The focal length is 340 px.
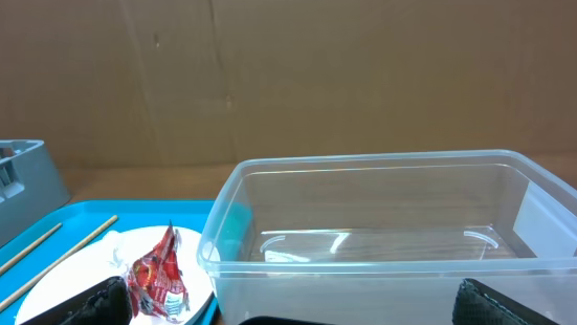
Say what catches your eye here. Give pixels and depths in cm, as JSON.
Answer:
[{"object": "brown cardboard wall", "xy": [293, 69], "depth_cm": 56.4}]

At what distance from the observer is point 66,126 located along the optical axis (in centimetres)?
64.5

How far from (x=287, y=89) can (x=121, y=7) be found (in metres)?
0.29

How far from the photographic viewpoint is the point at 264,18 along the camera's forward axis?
0.53m

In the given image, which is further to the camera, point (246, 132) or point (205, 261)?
point (246, 132)

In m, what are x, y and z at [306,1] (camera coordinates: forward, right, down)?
(0.519, 0.027, -0.243)

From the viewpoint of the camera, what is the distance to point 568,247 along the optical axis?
28.2 cm

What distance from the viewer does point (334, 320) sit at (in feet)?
0.83

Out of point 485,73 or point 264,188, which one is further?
point 485,73

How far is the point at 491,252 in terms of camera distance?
0.36 meters

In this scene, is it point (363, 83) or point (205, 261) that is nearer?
point (205, 261)

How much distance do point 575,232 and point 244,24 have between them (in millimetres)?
489

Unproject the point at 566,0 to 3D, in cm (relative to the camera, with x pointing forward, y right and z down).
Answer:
(49.0, 40.1, -23.4)

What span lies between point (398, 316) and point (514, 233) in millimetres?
198

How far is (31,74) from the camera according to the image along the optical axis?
0.61 m

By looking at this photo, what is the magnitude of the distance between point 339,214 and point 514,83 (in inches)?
14.88

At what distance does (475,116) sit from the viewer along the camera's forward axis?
0.57 m

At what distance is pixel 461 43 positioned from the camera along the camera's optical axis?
1.722 ft
